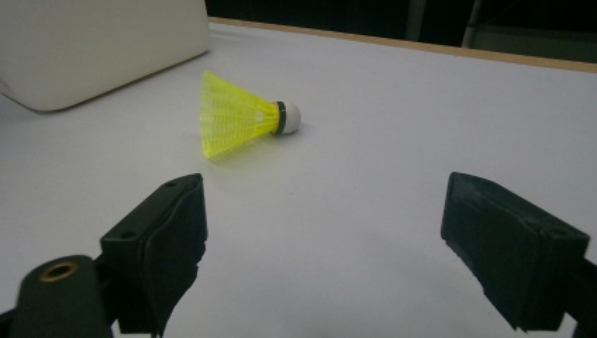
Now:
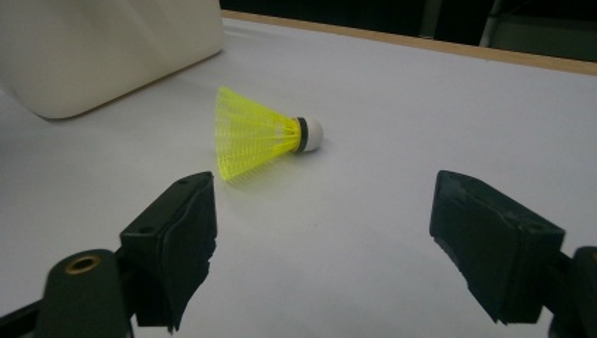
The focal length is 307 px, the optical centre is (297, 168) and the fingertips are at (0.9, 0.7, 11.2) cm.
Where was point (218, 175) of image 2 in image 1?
[202, 155]
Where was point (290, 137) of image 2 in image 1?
[270, 118]
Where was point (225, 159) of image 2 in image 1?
[209, 138]
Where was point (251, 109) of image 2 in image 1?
[232, 91]
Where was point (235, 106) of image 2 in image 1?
[218, 88]
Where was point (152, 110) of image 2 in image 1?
[141, 103]
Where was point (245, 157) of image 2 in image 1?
[227, 135]
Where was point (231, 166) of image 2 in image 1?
[214, 143]
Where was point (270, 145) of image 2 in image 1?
[251, 125]
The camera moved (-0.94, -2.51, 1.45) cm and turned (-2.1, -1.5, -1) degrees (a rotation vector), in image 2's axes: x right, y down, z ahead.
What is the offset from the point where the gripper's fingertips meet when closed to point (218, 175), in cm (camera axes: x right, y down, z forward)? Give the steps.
Match in image 1: (202, 155)
Lens distortion: small
Corrected for the turn = (202, 155) rotated by (2.1, 1.5, 1) degrees = (211, 142)
Shift in y = 142 − 175 = -33 px
Pixels from centre = 142 − 168 = -26 px
Depth = (focal length × move down − pixels from centre × move ahead) / shift = (307 × (-2.51) − (-26) × 1.45) / (-33) = (-770.57 − (-37.7)) / (-33) = -732.87 / (-33) = 22.2 cm
Right of the camera = (x − centre x) × depth / focal length = (218 − 297) × 22.2 / 307 = -5.7 cm
Down from the camera = (y − centre y) × depth / focal length = (175 − 168) × 22.2 / 307 = 0.5 cm
From the fingertips = (right, down, depth) − fingertips = (-5.7, 0.5, 22.2) − (0.9, 0.7, 11.2) = (-6.6, -0.2, 11.0) cm
Between the fingers? no
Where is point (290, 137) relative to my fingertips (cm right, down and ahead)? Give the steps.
Match in image 1: (270, 118)
Lens distortion: small
Corrected for the turn = (270, 118) rotated by (2.1, 1.5, 1) degrees = (279, 106)
Shift in y = 106 − 137 = -31 px
Pixels from centre = 106 − 168 = -62 px
Depth = (focal length × move down − pixels from centre × move ahead) / shift = (307 × (-2.51) − (-62) × 1.45) / (-31) = (-770.57 − (-89.9)) / (-31) = -680.67 / (-31) = 22.0 cm
Right of the camera = (x − centre x) × depth / focal length = (290 − 297) × 22.0 / 307 = -0.5 cm
Down from the camera = (y − centre y) × depth / focal length = (137 − 168) × 22.0 / 307 = -2.2 cm
From the fingertips = (right, down, depth) − fingertips = (-0.5, -2.2, 22.0) − (0.9, 0.7, 11.2) = (-1.4, -2.9, 10.8) cm
Between the fingers? no
